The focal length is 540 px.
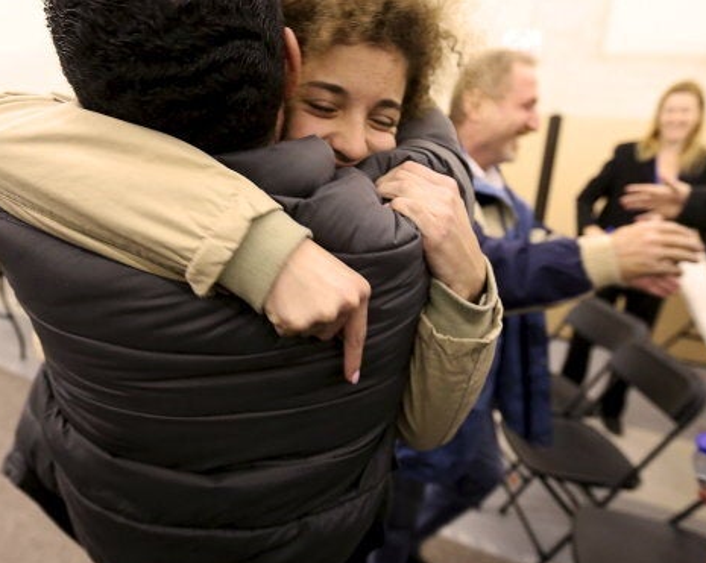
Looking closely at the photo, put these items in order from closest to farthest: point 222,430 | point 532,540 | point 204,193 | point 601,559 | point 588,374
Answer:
point 204,193, point 222,430, point 601,559, point 532,540, point 588,374

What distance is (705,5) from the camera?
318 centimetres

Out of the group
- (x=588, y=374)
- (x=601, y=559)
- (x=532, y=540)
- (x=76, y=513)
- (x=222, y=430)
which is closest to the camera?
(x=222, y=430)

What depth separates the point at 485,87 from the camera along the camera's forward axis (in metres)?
1.40

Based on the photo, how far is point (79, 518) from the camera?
0.79 meters

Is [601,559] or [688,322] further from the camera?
[688,322]

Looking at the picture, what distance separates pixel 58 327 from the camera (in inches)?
24.2

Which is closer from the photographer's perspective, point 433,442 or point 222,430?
point 222,430

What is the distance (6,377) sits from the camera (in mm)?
3235

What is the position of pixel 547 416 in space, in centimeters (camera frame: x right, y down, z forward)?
(56, 38, 153)

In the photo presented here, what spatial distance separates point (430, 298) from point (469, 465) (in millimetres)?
1009

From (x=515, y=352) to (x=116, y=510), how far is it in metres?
1.04

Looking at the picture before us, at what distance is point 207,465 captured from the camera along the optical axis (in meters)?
0.66

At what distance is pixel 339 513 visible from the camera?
740 millimetres

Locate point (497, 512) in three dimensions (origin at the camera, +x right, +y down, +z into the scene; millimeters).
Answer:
(611, 970, 2290)

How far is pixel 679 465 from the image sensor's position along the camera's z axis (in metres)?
2.68

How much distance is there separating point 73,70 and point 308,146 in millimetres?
237

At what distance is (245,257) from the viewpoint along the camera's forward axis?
525 millimetres

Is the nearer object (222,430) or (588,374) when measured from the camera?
(222,430)

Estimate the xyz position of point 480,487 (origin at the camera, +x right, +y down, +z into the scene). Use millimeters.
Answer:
(376, 603, 1591)

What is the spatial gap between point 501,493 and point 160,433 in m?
2.12

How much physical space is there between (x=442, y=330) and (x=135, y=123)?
0.41 metres

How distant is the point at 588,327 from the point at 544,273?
146 cm
